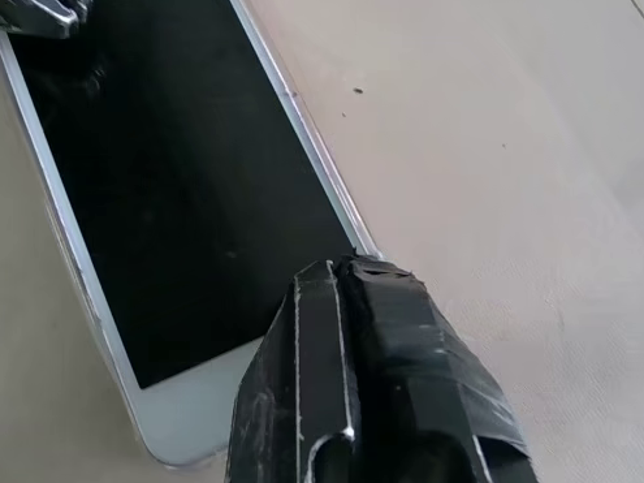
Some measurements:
**Can you tell me which is farther away, the surface at column 485, row 231 or the surface at column 67, row 330?**
The surface at column 485, row 231.

**which one closer to camera, the surface at column 142, row 345 or the surface at column 553, row 275?**
The surface at column 142, row 345.

**Report the depth value at the surface at column 260, row 76. Measure in m. No need to be exact.**
0.11 m.

**Depth estimate for the surface at column 428, row 242, please. Measure in m. No need to be exact.**
0.12 m.

**Quick check: how far is the surface at column 142, row 345 from the surface at column 553, row 275? Measure in m. No need to be exact.**
0.09 m.

**What is the depth value of the surface at column 541, row 317? Measure in m. No need to be exact.**
0.12 m.

**Roughly how far is the surface at column 485, row 231 from the surface at column 67, row 330 in the actual scene? Measure in m. No need to be exact.**
0.09 m.

